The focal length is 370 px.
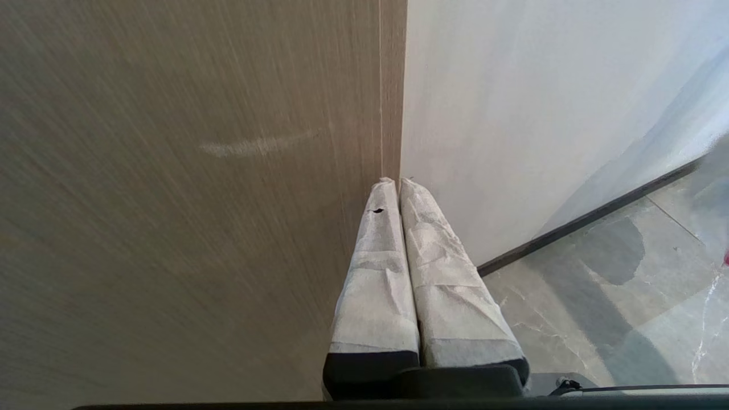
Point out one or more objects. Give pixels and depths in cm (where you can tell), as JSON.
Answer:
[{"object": "brown wood-grain panel", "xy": [170, 200]}, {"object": "white wall", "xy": [541, 113], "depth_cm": 46.3}]

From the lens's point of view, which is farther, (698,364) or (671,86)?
(698,364)

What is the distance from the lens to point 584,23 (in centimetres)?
37.4

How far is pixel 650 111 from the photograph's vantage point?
1.994ft

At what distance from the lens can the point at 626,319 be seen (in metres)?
0.761

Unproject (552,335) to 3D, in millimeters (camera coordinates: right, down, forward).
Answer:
(378, 253, 749)

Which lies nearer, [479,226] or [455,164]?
[455,164]

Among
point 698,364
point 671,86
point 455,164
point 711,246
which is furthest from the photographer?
point 711,246

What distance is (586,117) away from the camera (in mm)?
521

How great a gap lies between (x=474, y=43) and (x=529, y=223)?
0.517 metres

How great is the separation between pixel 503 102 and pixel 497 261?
19.51 inches

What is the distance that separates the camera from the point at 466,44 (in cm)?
32.9

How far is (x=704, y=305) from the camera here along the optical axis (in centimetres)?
77.3

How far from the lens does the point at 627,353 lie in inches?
28.44

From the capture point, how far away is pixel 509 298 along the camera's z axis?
31.42 inches

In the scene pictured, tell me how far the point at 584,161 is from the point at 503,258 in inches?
10.96

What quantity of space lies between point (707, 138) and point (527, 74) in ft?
2.575

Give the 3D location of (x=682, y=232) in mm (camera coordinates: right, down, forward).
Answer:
(750, 54, 876)
